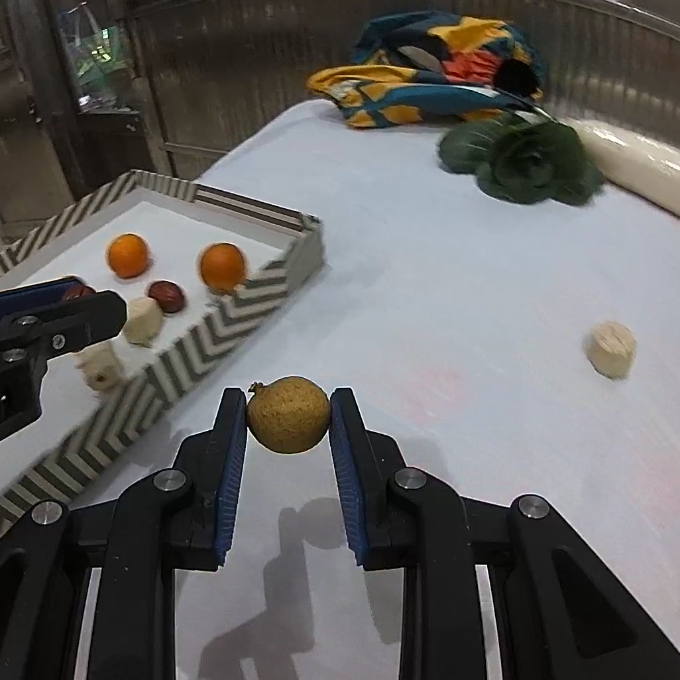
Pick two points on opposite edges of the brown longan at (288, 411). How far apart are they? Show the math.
Real size ≈ 2.2 cm
Edges: (282, 378), (296, 453)
Size in the image = √((296 - 282)² + (453 - 378)²) = 76 px
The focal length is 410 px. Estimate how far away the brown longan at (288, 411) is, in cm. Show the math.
Distance = focal length × real size / size in the image = 410 × 2.2 / 76 = 11.9 cm
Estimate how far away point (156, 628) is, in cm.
4.3
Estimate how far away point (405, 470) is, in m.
0.079
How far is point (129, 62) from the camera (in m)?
1.013
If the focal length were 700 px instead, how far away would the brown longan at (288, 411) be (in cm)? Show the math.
Distance = focal length × real size / size in the image = 700 × 2.2 / 76 = 20.3 cm
